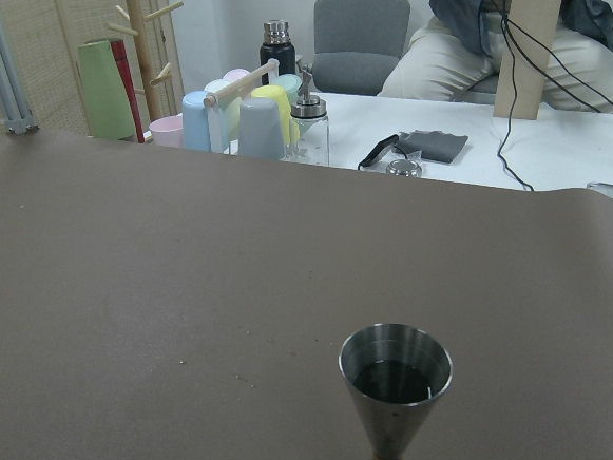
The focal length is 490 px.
Between the surface at x=515, y=443 and the surface at x=359, y=409, the distance is 15.0 centimetres.
The camera's distance to the surface at x=359, y=409 comes out to 20.9 centimetres.
Seen from the camera, the surface at x=6, y=312 lies at a depth of 42.1 centimetres.
Compared with the surface at x=515, y=443, the surface at x=305, y=350 is farther from the lens by 7.3 centimetres.
Straight-line distance, the surface at x=305, y=350 to the surface at x=6, y=312: 26.4 centimetres.
